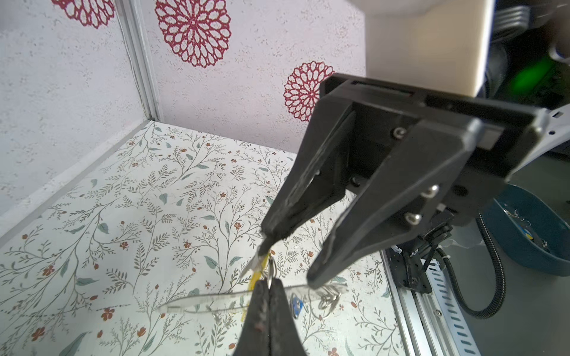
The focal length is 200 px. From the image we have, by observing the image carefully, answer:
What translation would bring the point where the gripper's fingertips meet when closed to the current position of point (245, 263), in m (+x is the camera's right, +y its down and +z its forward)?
(-0.041, 0.107, 0.292)

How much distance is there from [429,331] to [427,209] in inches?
16.02

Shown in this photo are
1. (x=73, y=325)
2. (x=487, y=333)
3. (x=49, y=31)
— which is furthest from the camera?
(x=49, y=31)

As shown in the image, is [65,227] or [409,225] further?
[65,227]

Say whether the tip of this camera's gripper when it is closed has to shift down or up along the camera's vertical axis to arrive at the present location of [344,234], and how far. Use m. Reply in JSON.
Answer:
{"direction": "up", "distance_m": 0.028}

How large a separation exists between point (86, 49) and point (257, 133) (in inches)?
18.81

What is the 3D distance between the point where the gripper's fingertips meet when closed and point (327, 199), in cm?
7.0

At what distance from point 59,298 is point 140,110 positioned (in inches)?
21.43

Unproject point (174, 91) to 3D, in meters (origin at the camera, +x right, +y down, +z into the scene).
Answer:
(-0.310, -0.264, 0.669)

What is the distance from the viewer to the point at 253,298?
80 millimetres

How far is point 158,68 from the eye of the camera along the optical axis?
0.63 metres

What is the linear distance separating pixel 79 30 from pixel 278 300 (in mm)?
667

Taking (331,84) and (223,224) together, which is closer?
(331,84)

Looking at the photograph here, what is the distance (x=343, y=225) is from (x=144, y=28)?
0.74 m

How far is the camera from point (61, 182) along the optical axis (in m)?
0.46

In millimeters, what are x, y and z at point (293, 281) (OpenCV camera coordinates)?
(49, 188, 380)

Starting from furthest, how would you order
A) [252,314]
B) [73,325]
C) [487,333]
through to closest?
1. [487,333]
2. [73,325]
3. [252,314]

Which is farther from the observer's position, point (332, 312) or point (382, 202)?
point (332, 312)

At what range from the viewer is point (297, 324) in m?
0.33

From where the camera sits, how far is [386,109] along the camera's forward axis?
9.9cm

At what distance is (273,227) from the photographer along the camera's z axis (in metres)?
0.10

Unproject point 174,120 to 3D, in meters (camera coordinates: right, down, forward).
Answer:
(-0.343, -0.191, 0.737)

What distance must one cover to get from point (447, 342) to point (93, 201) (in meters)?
0.72

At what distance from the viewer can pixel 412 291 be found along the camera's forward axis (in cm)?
39.6

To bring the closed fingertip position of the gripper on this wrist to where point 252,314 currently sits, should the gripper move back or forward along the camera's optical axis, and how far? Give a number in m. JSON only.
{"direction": "back", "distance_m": 0.023}

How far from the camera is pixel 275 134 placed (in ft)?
2.32

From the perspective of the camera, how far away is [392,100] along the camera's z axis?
0.10 meters
